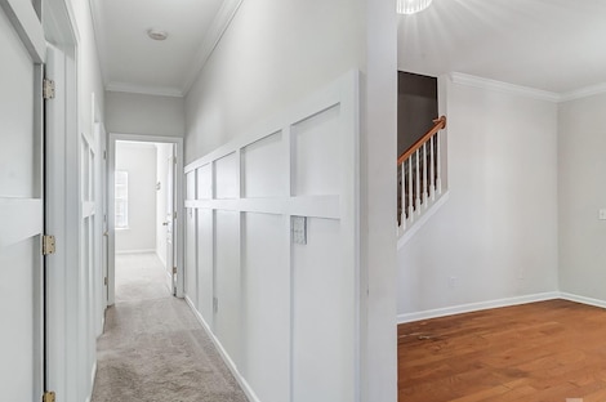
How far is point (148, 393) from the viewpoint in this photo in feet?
7.90

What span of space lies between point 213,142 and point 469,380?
279 cm

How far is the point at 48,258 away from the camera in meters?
1.62

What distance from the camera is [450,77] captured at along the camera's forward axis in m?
4.36

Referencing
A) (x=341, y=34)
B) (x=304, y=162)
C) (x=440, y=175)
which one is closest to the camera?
(x=341, y=34)

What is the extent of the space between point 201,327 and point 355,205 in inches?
116

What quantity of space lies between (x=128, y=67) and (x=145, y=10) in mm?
1402

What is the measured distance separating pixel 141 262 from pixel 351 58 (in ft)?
25.5

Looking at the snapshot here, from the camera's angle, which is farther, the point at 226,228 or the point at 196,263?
the point at 196,263

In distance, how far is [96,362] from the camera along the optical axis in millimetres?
2811

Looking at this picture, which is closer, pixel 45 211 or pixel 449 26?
pixel 45 211

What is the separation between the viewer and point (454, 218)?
4338 millimetres

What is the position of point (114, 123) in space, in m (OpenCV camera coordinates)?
(-2.43, -1.00, 4.61)

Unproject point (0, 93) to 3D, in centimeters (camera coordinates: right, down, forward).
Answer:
(-75, -27, 88)

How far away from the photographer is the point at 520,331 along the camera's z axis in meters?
3.76

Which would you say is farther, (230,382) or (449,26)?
(449,26)

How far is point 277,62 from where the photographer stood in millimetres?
2019

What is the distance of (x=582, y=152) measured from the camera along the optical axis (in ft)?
16.5

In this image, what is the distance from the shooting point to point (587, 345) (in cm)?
344

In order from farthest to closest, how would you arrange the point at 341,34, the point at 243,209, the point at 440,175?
1. the point at 440,175
2. the point at 243,209
3. the point at 341,34

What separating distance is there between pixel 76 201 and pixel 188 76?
2.96m

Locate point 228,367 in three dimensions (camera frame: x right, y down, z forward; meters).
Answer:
(-0.57, 1.27, 2.78)

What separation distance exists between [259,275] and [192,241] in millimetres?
2161
